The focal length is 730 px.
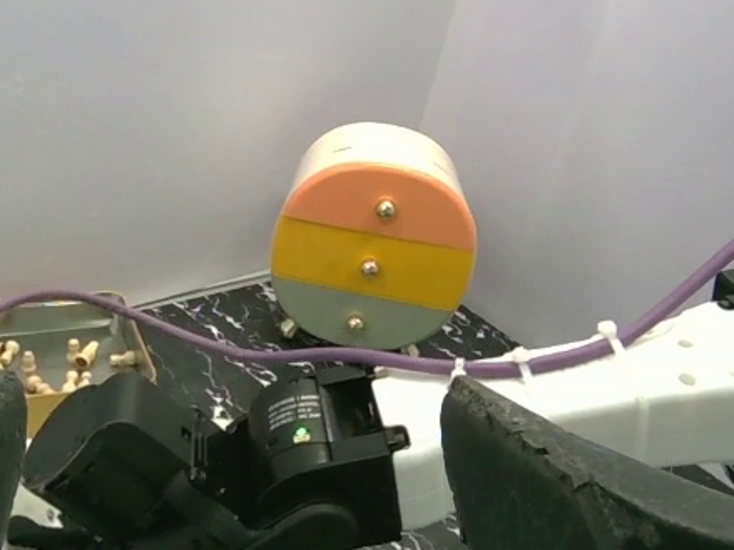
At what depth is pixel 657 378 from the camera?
33.0 cm

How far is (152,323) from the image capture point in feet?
2.492

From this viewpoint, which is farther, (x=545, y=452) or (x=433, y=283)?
(x=433, y=283)

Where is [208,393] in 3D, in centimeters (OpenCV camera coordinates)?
(-17.8, 13.3, 79.1)

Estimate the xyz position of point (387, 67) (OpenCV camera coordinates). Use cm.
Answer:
(2.4, -28.9, 104.3)

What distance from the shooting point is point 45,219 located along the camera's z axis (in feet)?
2.583

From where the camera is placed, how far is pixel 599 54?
926 millimetres

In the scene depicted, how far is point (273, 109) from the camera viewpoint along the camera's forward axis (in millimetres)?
943

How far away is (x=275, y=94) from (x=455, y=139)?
0.969ft

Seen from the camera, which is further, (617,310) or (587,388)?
(617,310)

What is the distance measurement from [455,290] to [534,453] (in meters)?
0.761

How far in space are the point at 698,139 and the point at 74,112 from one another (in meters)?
0.683

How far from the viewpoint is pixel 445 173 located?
846mm

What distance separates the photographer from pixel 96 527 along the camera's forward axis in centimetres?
31.8

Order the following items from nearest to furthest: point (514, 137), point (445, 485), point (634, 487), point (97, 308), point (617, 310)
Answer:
1. point (634, 487)
2. point (445, 485)
3. point (97, 308)
4. point (617, 310)
5. point (514, 137)

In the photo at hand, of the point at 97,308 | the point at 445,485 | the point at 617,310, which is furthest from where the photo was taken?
the point at 617,310

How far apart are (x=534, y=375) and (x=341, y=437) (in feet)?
0.302

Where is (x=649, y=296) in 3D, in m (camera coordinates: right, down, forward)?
(0.331, 0.027, 0.929)

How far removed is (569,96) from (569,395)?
2.328 feet

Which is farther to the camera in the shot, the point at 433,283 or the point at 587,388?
the point at 433,283

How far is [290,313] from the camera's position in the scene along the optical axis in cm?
88.2

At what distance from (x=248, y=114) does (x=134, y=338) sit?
1.076 feet

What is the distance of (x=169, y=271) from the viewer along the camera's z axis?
3.109 ft
